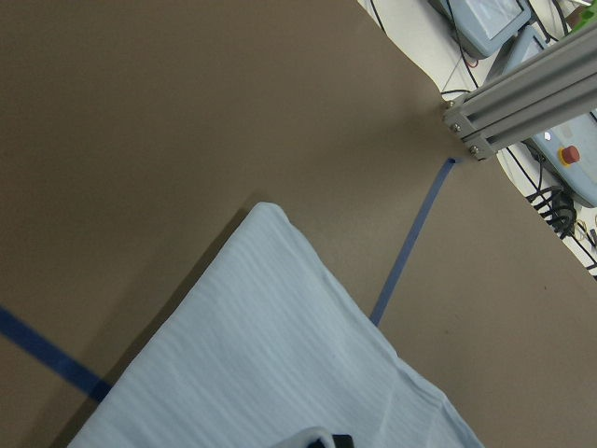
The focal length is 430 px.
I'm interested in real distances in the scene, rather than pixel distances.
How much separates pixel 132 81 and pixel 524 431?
1.475ft

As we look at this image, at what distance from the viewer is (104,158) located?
10.57 inches

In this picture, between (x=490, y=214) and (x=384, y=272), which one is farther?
(x=490, y=214)

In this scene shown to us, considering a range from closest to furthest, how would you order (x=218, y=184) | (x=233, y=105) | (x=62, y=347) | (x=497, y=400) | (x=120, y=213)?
1. (x=62, y=347)
2. (x=120, y=213)
3. (x=218, y=184)
4. (x=233, y=105)
5. (x=497, y=400)

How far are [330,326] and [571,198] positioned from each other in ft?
2.093

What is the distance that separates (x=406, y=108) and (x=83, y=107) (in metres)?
0.295

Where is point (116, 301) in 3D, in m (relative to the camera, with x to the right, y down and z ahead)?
(-0.106, 0.043, 0.251)

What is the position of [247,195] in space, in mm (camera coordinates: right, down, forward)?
(-37, -23, 316)

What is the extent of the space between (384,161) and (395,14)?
0.354 meters

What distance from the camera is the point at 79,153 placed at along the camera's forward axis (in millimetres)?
262

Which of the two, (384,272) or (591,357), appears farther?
(591,357)

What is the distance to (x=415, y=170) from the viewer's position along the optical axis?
41.7 centimetres

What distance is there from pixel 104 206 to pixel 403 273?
243mm

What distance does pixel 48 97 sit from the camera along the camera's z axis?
0.260m

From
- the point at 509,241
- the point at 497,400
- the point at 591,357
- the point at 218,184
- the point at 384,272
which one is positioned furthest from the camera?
the point at 591,357

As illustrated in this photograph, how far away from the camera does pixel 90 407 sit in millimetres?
232

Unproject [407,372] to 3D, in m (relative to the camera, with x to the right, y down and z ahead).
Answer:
(0.088, 0.118, 0.351)

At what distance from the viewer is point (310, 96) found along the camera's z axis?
37.1 centimetres

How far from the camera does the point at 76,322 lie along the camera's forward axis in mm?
238

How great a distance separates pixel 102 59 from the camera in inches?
11.17

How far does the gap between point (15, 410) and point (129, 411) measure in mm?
54

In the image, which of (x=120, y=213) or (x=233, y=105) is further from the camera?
(x=233, y=105)

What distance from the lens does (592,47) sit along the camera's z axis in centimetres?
33.6
